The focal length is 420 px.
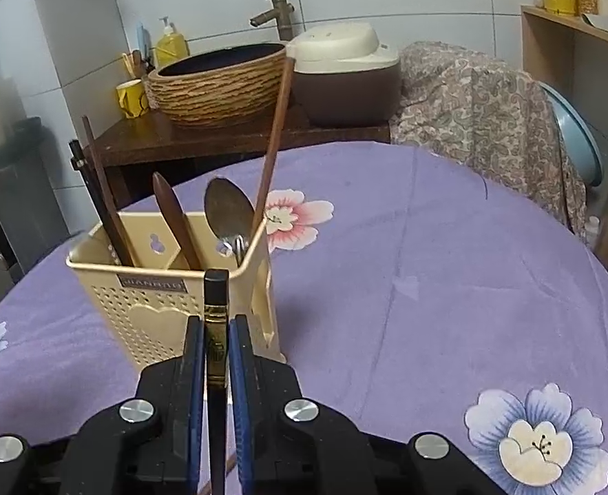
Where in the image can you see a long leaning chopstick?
[273,149]

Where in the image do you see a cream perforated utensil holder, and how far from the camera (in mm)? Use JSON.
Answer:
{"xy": [160, 300], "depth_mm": 278}

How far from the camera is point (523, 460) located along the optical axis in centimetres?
26.7

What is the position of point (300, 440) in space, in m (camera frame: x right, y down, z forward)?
(0.001, 0.036, 0.073)

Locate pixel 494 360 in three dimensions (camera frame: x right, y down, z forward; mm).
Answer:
(176, 101, 349)

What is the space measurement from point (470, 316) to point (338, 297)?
14.0 cm

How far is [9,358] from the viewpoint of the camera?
39.3cm

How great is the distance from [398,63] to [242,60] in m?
0.520

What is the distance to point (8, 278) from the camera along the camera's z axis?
93.7cm

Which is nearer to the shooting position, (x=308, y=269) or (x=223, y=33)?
(x=308, y=269)

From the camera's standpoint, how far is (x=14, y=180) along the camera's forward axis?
2.883 feet

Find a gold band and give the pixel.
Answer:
(217, 296)

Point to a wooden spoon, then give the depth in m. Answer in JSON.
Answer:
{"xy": [173, 218], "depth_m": 0.304}

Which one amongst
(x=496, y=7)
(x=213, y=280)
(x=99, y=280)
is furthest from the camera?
(x=496, y=7)

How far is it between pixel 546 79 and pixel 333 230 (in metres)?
1.073

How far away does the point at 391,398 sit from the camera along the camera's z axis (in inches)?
13.28

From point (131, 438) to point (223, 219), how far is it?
9.47 inches

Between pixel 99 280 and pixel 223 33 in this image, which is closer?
pixel 99 280

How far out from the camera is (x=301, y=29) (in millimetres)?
1151

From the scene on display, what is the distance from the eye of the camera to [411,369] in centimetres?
35.8

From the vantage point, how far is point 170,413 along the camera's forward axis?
0.076 m

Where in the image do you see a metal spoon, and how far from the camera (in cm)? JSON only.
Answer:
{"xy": [230, 211], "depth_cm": 29.4}
